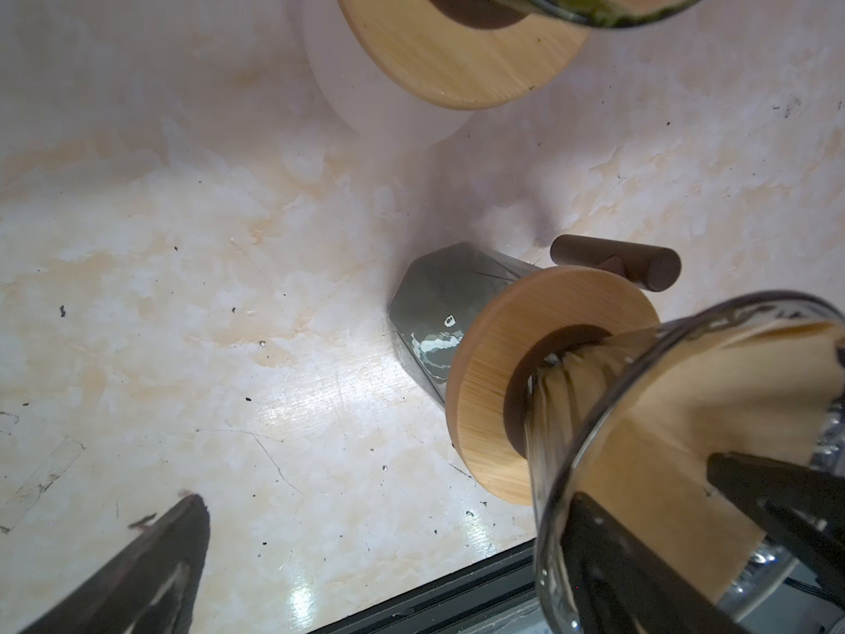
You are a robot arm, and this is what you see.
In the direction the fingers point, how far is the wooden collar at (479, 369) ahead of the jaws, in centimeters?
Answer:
Approx. 5.3cm
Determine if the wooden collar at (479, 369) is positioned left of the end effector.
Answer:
No
